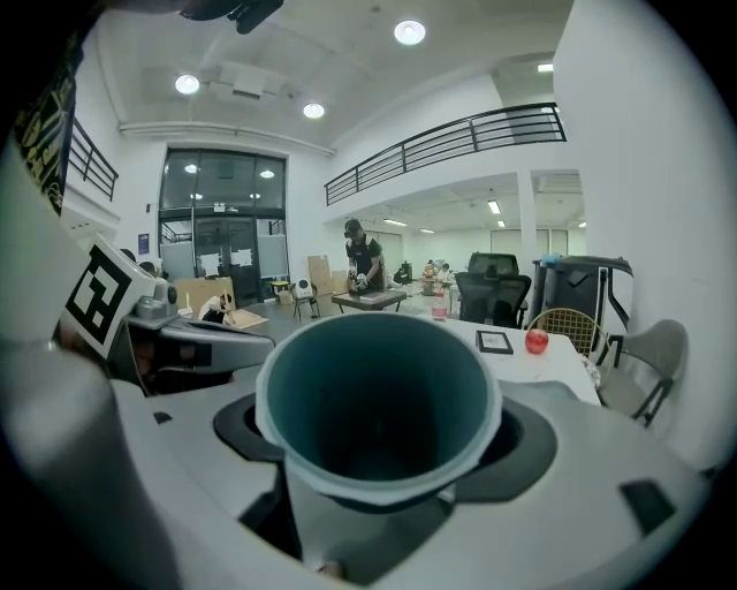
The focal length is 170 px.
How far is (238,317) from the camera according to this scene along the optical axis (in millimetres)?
3090

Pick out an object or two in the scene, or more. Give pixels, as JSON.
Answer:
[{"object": "cup", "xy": [379, 403]}]

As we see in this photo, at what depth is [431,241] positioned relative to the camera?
6.52 meters

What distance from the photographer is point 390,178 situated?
3.44 meters

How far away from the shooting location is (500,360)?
0.43 meters

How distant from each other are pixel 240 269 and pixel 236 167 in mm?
2945

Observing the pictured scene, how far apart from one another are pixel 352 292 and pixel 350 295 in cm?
10.4

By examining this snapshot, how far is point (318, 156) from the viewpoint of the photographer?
4890 millimetres

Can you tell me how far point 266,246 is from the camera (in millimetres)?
4563

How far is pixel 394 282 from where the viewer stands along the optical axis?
6964mm

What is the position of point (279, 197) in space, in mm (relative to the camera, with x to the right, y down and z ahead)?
(-2937, -2907, 4602)

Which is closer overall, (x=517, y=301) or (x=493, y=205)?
(x=517, y=301)

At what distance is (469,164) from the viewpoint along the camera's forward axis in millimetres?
2287

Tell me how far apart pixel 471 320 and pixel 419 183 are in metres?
2.86

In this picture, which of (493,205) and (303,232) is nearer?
(493,205)

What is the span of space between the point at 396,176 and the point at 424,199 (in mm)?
846

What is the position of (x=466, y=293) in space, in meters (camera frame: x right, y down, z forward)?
(0.691, 0.013, 1.208)

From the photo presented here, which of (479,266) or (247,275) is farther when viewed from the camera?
(247,275)
